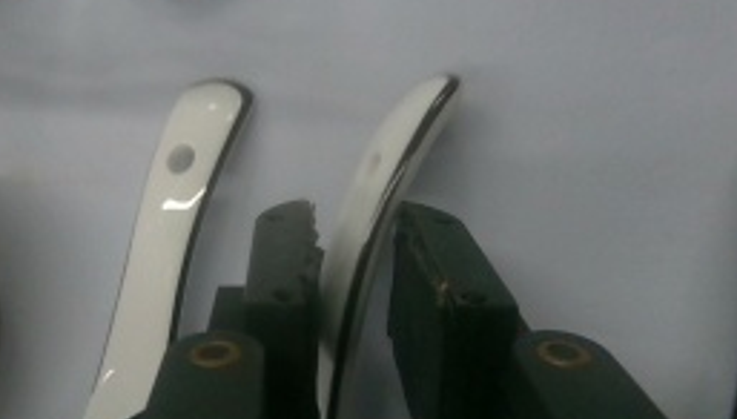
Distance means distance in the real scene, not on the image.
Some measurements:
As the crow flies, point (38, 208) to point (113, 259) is 3 cm.
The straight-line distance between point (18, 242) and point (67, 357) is 3 cm.
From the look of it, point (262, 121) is 13 cm from the camera.
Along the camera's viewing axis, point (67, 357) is 14 cm out.
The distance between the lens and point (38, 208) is 15 cm.
